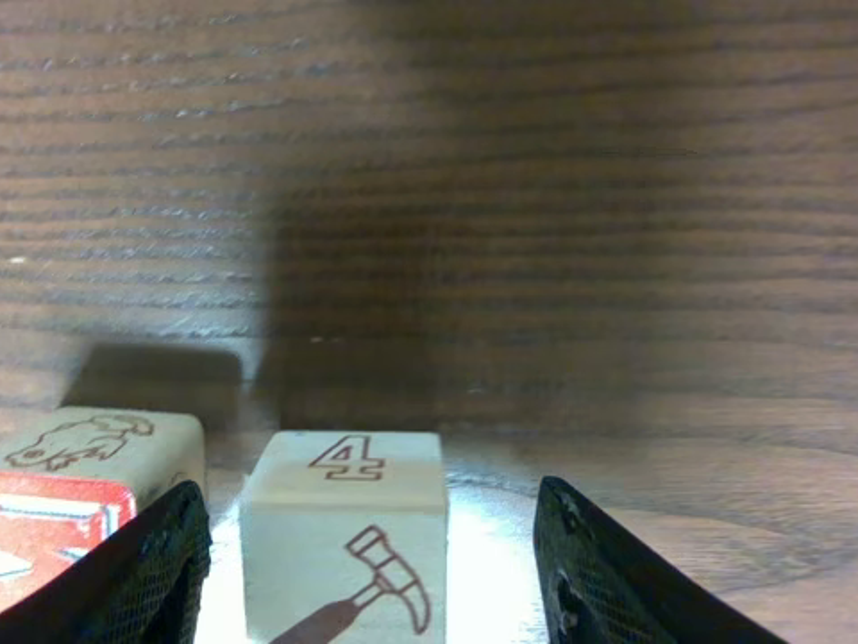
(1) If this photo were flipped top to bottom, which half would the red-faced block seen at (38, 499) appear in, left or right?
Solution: left
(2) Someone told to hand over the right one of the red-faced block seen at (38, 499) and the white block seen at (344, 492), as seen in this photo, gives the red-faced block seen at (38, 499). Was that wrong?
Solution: yes
